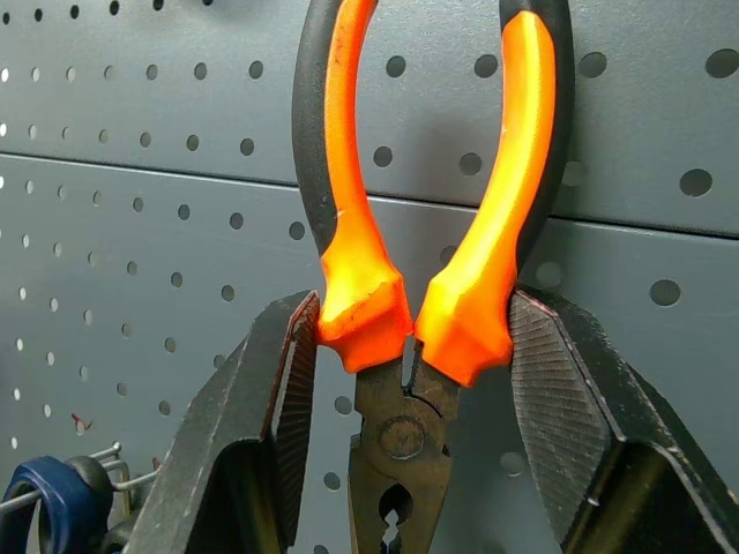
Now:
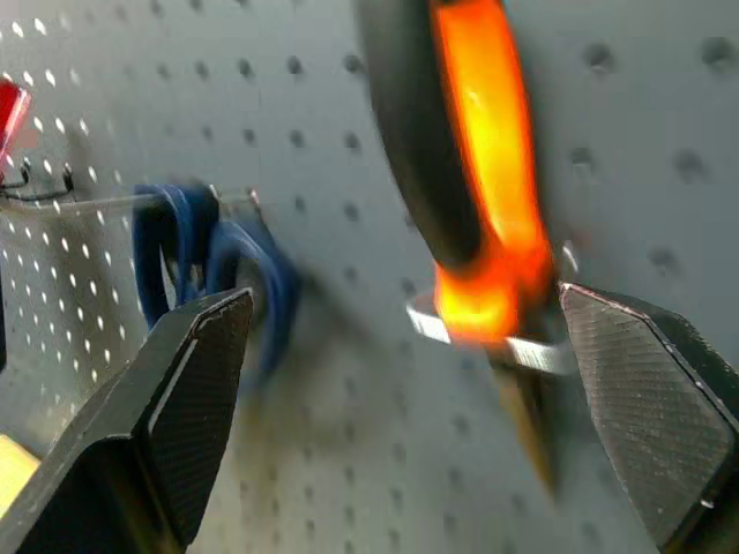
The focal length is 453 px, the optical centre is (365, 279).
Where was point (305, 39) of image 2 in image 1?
[243, 276]
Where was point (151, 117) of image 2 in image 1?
[77, 301]
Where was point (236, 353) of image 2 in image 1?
on the gripper
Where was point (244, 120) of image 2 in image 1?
[172, 333]
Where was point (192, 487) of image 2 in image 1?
on the gripper
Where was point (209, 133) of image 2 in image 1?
[134, 335]
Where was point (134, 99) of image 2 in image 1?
[62, 279]
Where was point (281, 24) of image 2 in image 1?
[221, 256]
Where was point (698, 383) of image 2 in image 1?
on the gripper
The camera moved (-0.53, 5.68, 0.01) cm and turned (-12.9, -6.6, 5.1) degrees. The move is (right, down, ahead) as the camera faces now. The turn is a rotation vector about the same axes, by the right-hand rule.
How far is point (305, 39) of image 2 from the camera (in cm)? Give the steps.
In image 1: (243, 276)
Lens distortion: small
Corrected for the turn = (243, 276) rotated by (12.9, 6.6, -5.1) degrees = (291, 182)
Disparity in y = 182 − 39 = 143 px
Pixels from centre = 182 − 279 = -97 px
Depth = (focal length × move down − pixels from centre × move ahead) / disparity = (453 × 5.68 − (-97) × 0.01) / 143 = (2573.04 − (-0.97)) / 143 = 2574.01 / 143 = 18.0 cm
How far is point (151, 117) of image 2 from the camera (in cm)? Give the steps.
In image 1: (77, 301)
Lens distortion: small
Corrected for the turn = (77, 301) rotated by (12.9, 6.6, -5.1) degrees = (142, 222)
Disparity in y = 222 − 117 = 105 px
Pixels from centre = 222 − 279 = -57 px
Depth = (focal length × move down − pixels from centre × move ahead) / disparity = (453 × 5.68 − (-57) × 0.01) / 105 = (2573.04 − (-0.57)) / 105 = 2573.61 / 105 = 24.5 cm
